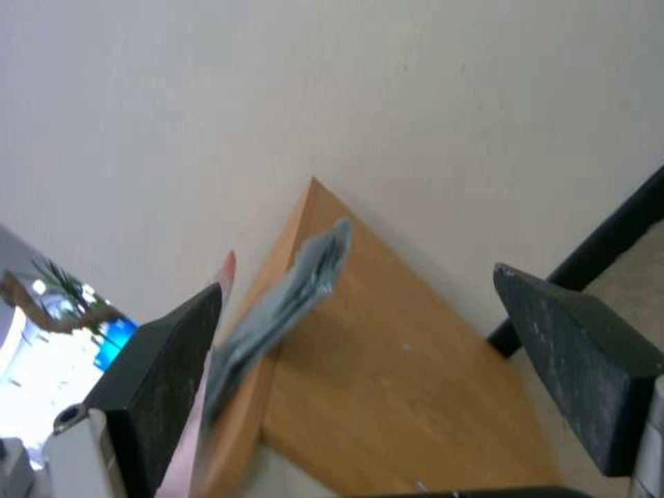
Query: Nearer to camera: the point at (464,34), or the point at (484,461)?
Result: The point at (484,461).
Query: At what distance from the camera does the point at (409,261) appear?
Result: 56.5 cm.
Query: What distance is there between the point at (535,427) and the point at (464,34)?
Result: 43.9 cm.
Query: Which is closer to where the photo was taken from, the point at (608,45) or the point at (299,451)?
Result: The point at (299,451).
Query: Is the point at (535,427) nearer than 100 cm to the camera or not? True or false?
Result: True.
Query: Judge whether the point at (268,431) lies more than 40 cm away from the camera. True or false?
Result: False.
Query: Taking depth into account, what's the distance between the point at (484,461) and the point at (268,431)?
Result: 26.2 cm.
